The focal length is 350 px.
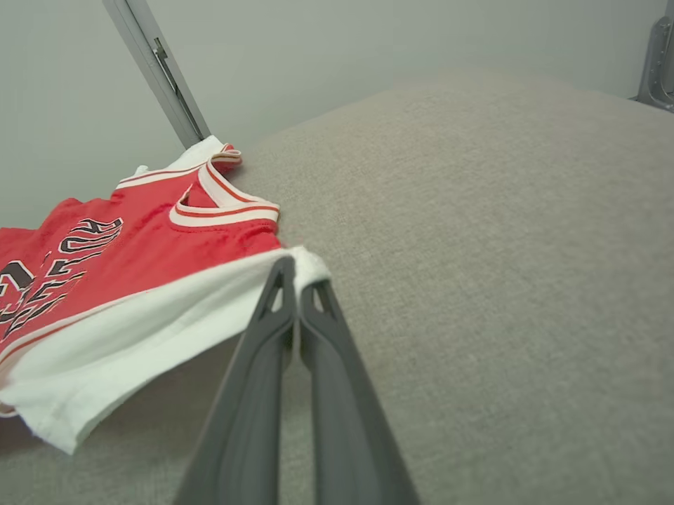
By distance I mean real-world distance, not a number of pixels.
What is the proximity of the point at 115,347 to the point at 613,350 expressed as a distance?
0.197m

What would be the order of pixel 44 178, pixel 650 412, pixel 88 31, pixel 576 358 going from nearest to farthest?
1. pixel 650 412
2. pixel 576 358
3. pixel 88 31
4. pixel 44 178

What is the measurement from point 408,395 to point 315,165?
8.73 inches

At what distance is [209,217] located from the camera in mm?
250

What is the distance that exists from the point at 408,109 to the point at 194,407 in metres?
0.332

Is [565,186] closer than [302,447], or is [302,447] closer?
[302,447]

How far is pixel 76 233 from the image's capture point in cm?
28.6

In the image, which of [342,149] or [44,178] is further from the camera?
[44,178]

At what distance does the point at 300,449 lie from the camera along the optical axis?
13.8 centimetres

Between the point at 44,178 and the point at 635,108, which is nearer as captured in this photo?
the point at 635,108

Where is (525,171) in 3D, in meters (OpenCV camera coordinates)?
(0.123, -0.053, 0.235)

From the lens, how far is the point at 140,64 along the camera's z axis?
23.08 inches

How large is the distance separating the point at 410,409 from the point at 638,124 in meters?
0.256

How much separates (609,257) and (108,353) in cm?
22.9

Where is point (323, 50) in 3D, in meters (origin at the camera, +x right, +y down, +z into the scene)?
(-0.026, -0.384, 0.645)

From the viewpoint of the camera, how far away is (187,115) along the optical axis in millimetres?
663

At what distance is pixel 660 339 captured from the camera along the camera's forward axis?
0.139 m

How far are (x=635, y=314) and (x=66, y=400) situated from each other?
23.0cm

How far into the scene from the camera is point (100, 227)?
0.289 metres

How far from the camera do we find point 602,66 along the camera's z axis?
747 millimetres

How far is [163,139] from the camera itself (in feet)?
2.193

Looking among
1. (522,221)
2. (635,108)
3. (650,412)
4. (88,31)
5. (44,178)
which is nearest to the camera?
(650,412)

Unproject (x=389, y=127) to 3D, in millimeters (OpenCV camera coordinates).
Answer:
(50, -121, 335)
